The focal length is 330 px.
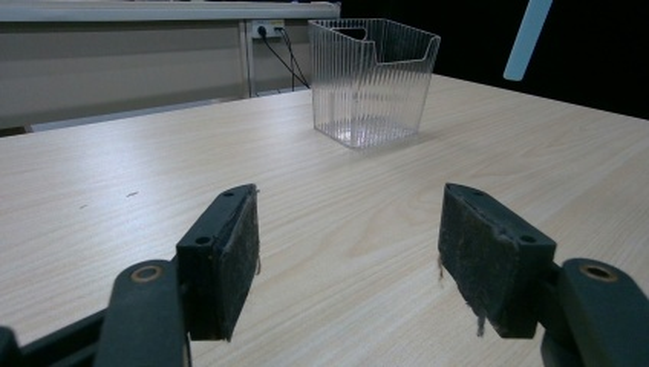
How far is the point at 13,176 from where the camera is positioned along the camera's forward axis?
0.888 ft

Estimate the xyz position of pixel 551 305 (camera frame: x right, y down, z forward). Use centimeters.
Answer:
(4.5, 2.4, 6.5)

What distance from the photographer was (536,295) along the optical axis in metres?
0.07

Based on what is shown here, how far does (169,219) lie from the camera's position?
228 millimetres

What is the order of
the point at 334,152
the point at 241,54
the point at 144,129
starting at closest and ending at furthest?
the point at 334,152 → the point at 144,129 → the point at 241,54

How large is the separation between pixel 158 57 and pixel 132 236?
135.0 centimetres

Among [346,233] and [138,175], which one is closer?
[346,233]

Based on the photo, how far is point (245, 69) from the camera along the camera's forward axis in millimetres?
1531

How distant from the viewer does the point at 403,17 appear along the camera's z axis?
1150 mm

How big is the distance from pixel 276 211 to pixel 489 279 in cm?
17.9

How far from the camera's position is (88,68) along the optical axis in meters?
1.21

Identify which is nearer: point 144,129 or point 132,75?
point 144,129

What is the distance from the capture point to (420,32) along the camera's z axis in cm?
34.9

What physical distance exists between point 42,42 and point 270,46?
32.72 inches

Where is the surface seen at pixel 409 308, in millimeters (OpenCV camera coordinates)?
(44, 64, 171)

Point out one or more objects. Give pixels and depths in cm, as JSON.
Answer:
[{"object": "toothbrush", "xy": [528, 35], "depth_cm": 21.6}, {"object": "bin", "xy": [371, 75], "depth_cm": 30.3}]

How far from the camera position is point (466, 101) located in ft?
1.70

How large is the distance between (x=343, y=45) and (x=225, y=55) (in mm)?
1326
